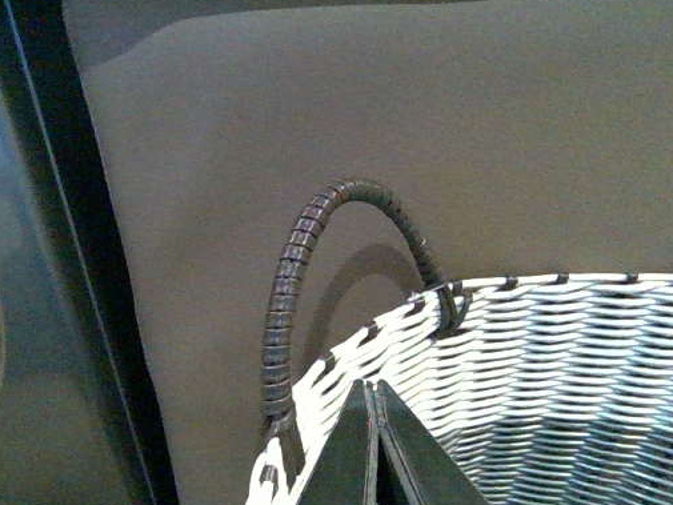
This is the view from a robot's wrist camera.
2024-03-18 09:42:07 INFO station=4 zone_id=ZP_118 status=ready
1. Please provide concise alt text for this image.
A robot gripper positioned near the handle of a white woven basket.
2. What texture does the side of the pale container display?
It displays a woven texture of wavy, horizontal strands.
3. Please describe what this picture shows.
The picture shows a pale woven basket with a dark, looped handle against a plain greyish-brown background, with the tip of a dark gripper visible at the bottom edge.
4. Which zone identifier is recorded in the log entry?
The recorded zone identifier is ZP_118.
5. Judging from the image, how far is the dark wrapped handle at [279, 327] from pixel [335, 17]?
16.2 cm.
